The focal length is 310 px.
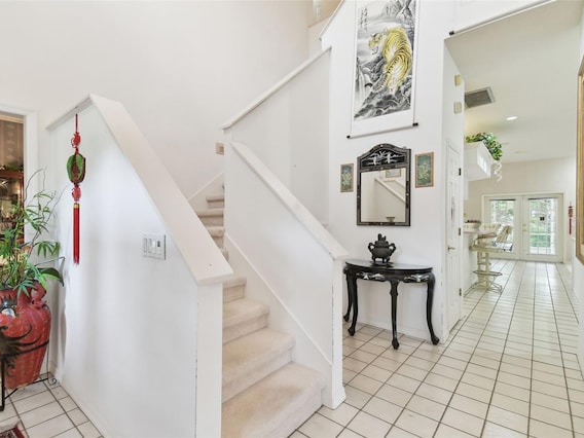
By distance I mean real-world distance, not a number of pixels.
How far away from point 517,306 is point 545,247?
248 inches

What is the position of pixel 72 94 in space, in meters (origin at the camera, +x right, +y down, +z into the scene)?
(-2.07, -1.17, 2.79)

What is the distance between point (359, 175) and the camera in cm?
371

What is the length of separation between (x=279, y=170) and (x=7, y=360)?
2923 millimetres

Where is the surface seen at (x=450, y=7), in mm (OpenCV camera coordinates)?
(1537, -2054, 3042)

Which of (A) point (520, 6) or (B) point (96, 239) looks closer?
(B) point (96, 239)

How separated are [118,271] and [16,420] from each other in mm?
1275

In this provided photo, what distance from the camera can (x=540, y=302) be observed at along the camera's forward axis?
4767 mm

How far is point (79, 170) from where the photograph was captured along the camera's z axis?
6.64 ft

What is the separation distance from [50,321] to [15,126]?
14.6ft

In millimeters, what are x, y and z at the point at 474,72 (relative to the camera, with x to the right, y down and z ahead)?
(2162, -1744, 3735)

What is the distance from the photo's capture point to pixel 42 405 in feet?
6.72

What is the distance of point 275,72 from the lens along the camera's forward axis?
17.4 ft

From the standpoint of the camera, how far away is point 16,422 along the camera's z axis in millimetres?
1866

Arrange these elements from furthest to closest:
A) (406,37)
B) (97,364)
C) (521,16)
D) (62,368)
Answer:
(406,37), (521,16), (62,368), (97,364)

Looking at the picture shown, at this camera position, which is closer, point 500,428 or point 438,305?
point 500,428

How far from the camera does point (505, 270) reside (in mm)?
7606

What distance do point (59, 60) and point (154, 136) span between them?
3.62ft

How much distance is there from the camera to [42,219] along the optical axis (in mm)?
2429

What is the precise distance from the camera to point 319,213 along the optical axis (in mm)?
4046

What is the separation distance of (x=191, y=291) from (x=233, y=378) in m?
0.86

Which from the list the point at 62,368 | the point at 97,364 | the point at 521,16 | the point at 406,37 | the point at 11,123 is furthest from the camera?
the point at 11,123

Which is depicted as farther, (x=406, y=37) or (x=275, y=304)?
(x=406, y=37)
